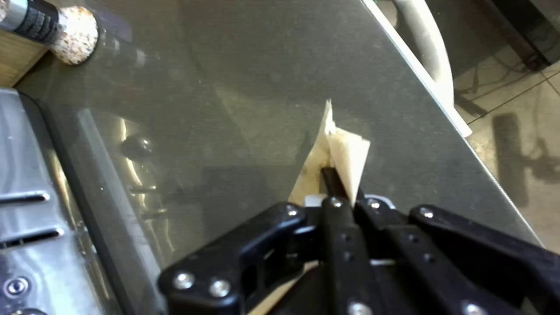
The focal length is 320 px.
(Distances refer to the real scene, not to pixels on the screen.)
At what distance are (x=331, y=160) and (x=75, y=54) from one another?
0.305 metres

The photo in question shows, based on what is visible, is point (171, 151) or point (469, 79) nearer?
point (171, 151)

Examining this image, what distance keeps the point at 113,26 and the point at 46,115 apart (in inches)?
5.03

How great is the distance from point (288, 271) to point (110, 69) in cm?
30.3

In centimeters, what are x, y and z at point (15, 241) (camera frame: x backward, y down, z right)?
(-25.1, 6.6, -20.6)

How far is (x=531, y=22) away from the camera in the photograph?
89.0 cm

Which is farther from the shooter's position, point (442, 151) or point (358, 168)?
point (442, 151)

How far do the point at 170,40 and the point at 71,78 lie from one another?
5.15 inches

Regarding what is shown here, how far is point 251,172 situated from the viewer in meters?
0.272

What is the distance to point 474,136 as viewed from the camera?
0.994 meters

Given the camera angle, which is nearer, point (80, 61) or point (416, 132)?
point (416, 132)

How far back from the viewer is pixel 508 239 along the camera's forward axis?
0.105 meters

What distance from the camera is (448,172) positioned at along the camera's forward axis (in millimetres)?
221

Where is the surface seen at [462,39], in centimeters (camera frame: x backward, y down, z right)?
(-100.5, -37.0, 57.4)

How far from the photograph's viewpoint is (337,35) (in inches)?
9.88

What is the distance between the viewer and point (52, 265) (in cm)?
25.9

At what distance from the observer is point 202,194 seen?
288 mm

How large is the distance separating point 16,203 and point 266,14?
0.259m

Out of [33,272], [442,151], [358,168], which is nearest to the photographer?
[358,168]

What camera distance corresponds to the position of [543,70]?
3.079 ft

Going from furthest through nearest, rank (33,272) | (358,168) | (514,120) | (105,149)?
(514,120) > (105,149) > (33,272) > (358,168)

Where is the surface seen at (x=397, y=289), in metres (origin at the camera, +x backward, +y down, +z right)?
(-0.086, 0.035, 0.032)

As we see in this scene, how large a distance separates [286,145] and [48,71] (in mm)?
293
